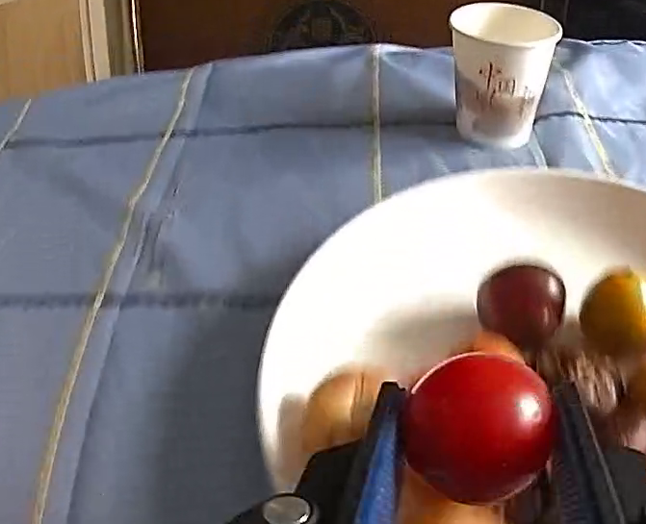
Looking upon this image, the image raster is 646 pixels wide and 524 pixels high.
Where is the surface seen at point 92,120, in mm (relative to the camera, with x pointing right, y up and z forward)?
(-195, 112, 455)

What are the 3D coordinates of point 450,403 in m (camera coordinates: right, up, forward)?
(0.023, -0.026, 0.106)

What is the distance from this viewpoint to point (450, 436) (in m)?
0.103

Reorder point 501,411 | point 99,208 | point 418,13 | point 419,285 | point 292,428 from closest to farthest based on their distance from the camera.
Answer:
point 501,411
point 292,428
point 419,285
point 99,208
point 418,13

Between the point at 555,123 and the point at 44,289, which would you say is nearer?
the point at 44,289

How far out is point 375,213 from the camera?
0.288 metres

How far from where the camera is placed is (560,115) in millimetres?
400

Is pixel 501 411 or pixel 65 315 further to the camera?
pixel 65 315

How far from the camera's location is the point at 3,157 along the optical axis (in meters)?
0.431

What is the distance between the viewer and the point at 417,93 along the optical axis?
43.6cm

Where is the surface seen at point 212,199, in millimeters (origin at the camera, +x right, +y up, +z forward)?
(-71, 38, 369)

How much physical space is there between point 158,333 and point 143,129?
8.12 inches

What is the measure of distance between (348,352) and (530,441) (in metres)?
0.155

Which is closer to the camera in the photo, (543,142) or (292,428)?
(292,428)

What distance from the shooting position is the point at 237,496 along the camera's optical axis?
0.229 m

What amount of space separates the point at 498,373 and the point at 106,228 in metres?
0.306

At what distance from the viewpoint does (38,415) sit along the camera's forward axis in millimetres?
264

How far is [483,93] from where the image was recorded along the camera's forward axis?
357 mm

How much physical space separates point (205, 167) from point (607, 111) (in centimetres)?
30.2

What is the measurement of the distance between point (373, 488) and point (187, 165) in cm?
33.8

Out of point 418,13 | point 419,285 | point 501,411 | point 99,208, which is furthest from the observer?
point 418,13

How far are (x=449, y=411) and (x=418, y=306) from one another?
0.177 metres

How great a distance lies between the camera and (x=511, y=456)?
101 millimetres
